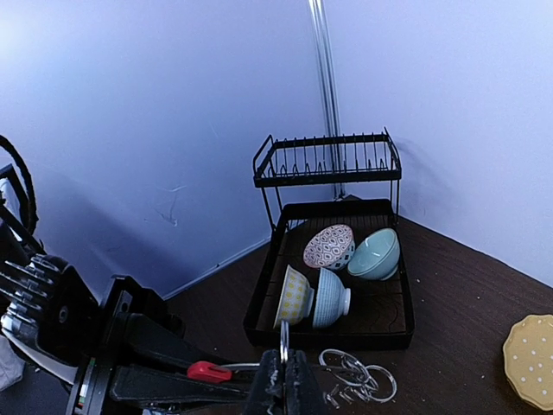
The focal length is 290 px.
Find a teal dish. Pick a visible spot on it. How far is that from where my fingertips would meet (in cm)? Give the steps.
Where the fingertips would meet: pixel (285, 362), depth: about 9.2 cm
Teal dish: pixel (333, 297), depth: about 45.2 cm
Forward = object depth - fingertip depth = 45.2 - 9.2 = 36.0 cm
Right of the fingertips: about 8.3 cm
Down from the fingertips: about 9.5 cm
Straight-line distance = sqrt(forward^2 + right^2 + down^2) = sqrt(36.0^2 + 8.3^2 + 9.5^2) = 38.1 cm
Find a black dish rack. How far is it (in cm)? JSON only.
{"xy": [378, 323], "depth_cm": 48.0}
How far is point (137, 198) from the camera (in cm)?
60.0
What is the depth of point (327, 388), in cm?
40.4
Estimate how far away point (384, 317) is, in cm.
48.6
